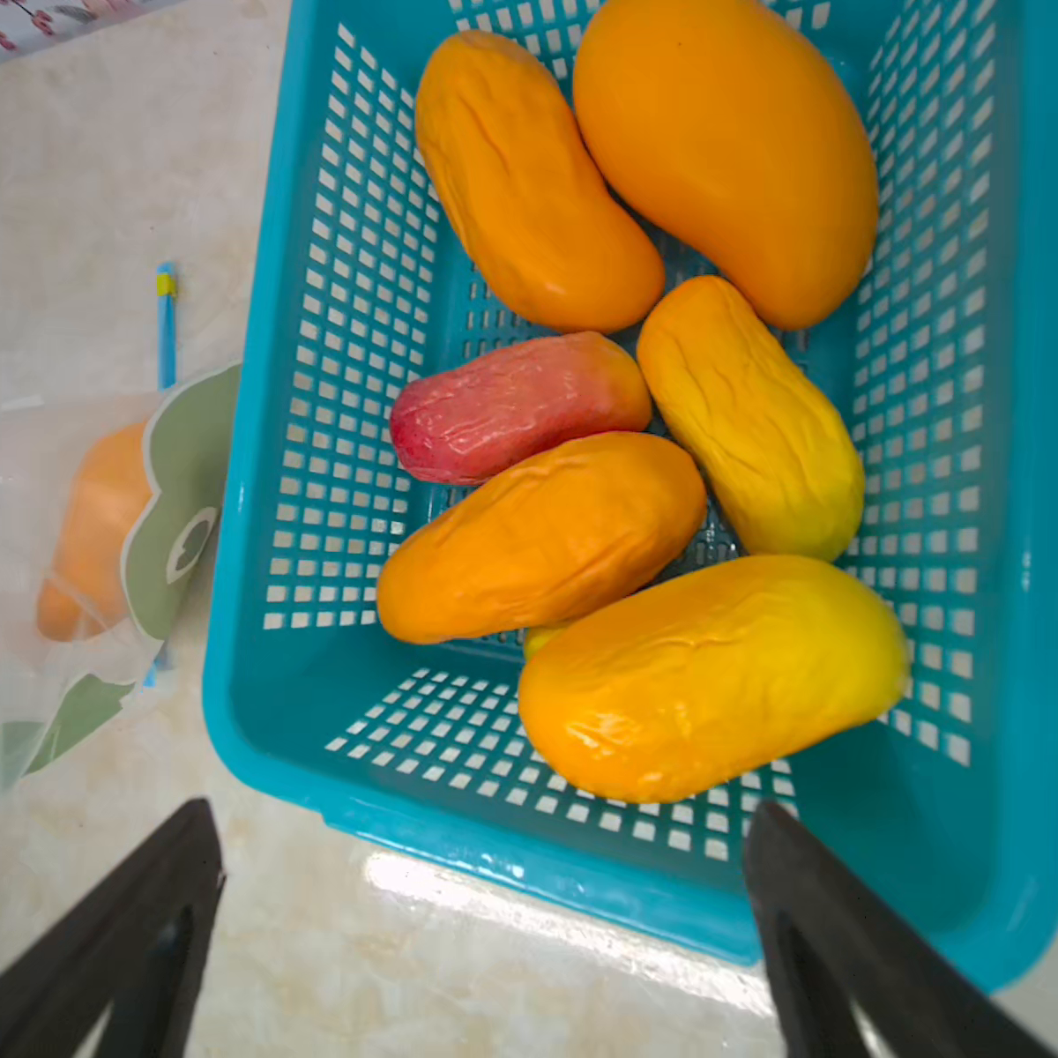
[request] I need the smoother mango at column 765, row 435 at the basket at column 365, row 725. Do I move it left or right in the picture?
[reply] left
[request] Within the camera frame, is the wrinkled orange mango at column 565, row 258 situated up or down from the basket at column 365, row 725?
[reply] up
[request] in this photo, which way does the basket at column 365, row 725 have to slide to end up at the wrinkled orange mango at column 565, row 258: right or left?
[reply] right
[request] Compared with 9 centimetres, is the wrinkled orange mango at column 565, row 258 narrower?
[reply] yes
